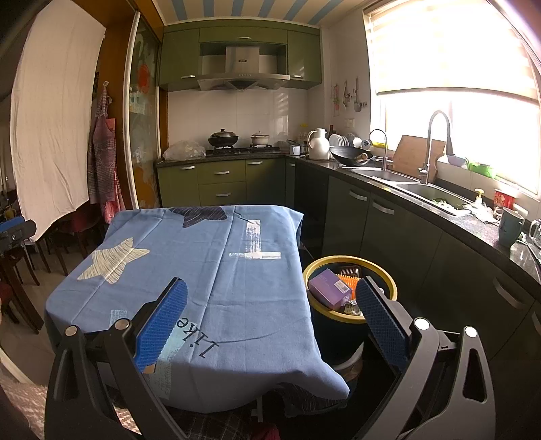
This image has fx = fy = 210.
> So how far away from us is the point at (399, 69) in this picture?
roughly 101.6 centimeters
> What depth would a depth sensor at the camera report for the point at (291, 234)?
roughly 57.2 centimeters
> What depth does the camera see the point at (238, 400) at?
roughly 21.0 centimeters
> Tell me the distance between the camera and the point at (267, 113).
roughly 229.4 centimeters
> how far is the point at (399, 69) from the point at (267, 113) in real life
roughly 163.9 centimeters
> Which of the point at (311, 122) and the point at (261, 312) is at the greater distance from the camera?
the point at (311, 122)
> Find the distance between the point at (238, 400) and the point at (171, 170).
roughly 198.8 centimeters
> What depth would a depth sensor at the camera report for the point at (171, 170)?
roughly 181.6 centimeters
